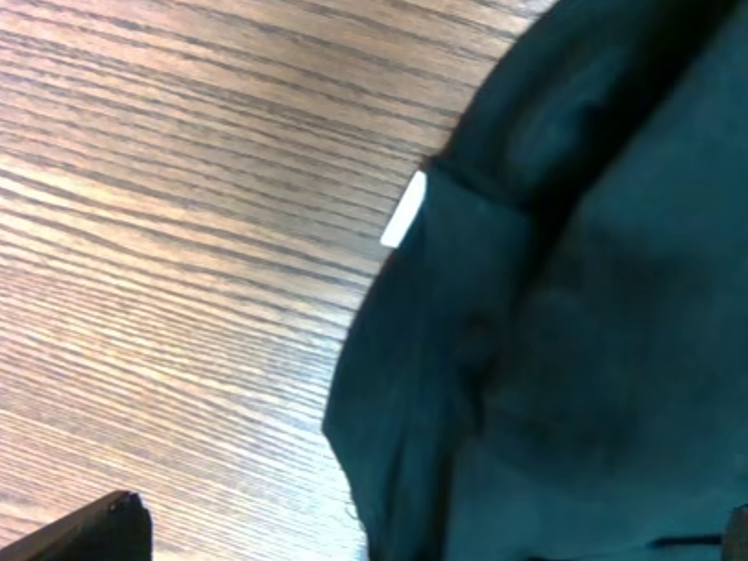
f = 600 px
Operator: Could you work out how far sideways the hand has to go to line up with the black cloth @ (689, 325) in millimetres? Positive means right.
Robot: 76
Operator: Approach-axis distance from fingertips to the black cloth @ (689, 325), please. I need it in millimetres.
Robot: 91
